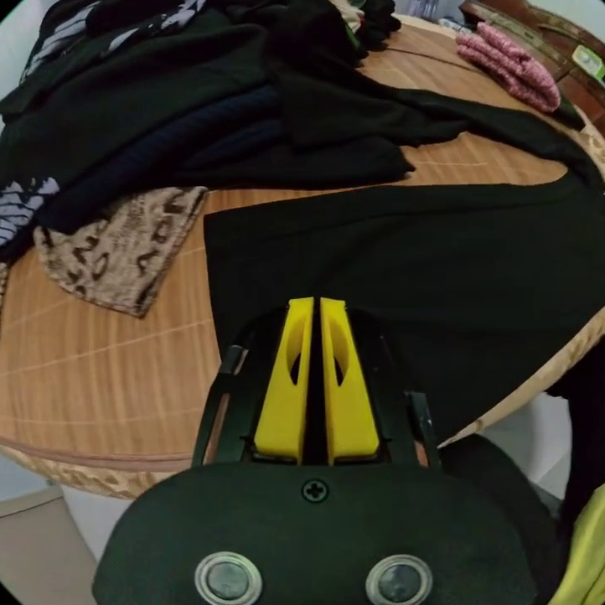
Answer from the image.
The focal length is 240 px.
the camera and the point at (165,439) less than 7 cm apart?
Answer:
no
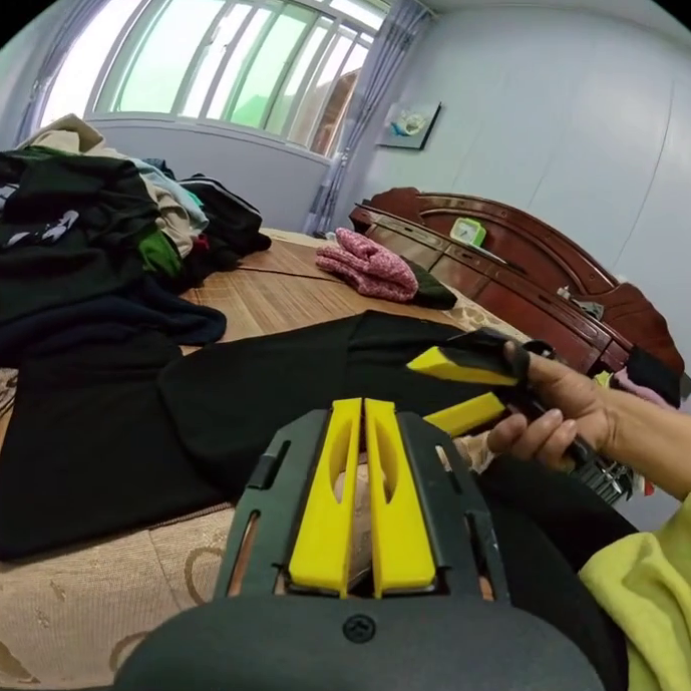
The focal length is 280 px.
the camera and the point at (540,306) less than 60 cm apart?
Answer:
no
